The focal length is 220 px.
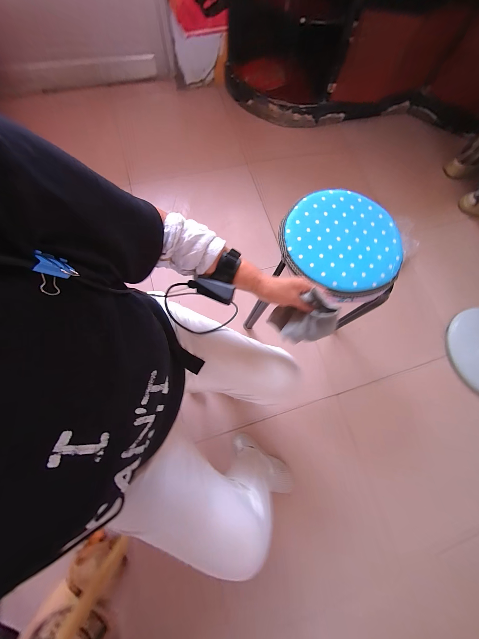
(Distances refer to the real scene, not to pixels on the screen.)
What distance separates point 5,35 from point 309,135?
1507 mm

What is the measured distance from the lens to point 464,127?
1.226m

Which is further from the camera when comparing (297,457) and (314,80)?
(314,80)

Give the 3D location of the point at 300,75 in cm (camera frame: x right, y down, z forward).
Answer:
(30.4, -122.3, 109.3)

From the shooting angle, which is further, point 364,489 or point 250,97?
point 250,97

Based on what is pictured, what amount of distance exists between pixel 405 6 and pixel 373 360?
1.395 metres

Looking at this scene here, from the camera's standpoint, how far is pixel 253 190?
1.064 metres

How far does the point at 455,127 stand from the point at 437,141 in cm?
13.9

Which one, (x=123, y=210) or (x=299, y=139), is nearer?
(x=123, y=210)

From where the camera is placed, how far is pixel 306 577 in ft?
2.661

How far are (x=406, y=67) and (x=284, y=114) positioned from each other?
0.632 m

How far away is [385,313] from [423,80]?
135.2 centimetres

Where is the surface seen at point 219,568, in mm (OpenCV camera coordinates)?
(-32, 393, 345)

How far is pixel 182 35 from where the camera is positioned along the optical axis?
1065 millimetres

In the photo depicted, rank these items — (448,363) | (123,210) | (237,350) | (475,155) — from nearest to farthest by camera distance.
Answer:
(123,210) → (237,350) → (448,363) → (475,155)

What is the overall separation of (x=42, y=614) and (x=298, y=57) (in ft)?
7.200

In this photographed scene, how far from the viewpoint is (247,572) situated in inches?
13.51

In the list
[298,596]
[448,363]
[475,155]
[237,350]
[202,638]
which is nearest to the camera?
[237,350]

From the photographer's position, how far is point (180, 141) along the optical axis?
1.172 metres

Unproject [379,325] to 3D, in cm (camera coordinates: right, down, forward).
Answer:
(57.5, 2.6, 89.8)

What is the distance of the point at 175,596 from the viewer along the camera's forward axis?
0.770m

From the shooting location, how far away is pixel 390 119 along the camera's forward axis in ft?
4.040

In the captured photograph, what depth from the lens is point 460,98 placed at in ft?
3.848
